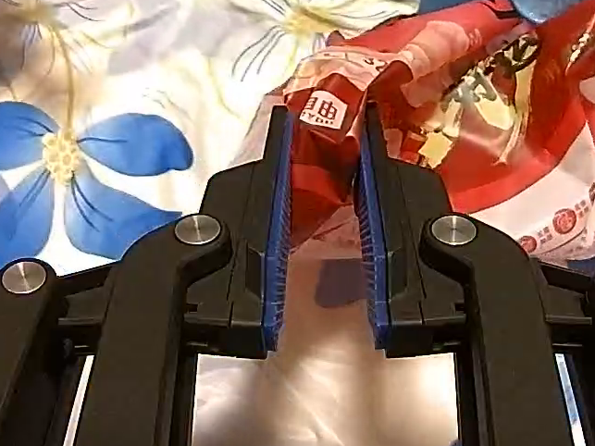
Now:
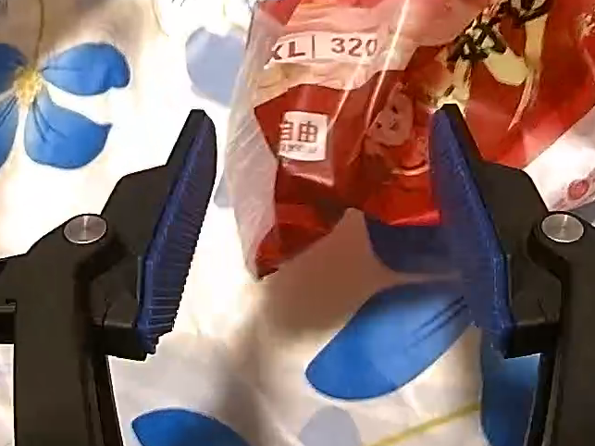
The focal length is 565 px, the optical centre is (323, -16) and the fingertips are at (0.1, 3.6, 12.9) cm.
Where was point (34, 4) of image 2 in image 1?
[57, 58]
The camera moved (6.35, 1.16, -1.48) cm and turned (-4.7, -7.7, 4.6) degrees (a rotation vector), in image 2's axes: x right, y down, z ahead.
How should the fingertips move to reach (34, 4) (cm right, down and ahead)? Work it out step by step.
Match in image 1: (57, 58)
Lens distortion: too large to triangulate
Depth by eye ≈ 26.2 cm
Right of the camera ≈ -14.8 cm
Down from the camera ≈ 1.0 cm
From the fingertips = (right, down, depth) - fingertips = (-14.8, 1.0, 26.2) - (0.1, 3.6, 12.9) = (-14.9, -2.6, 13.3) cm
Between the fingers? no
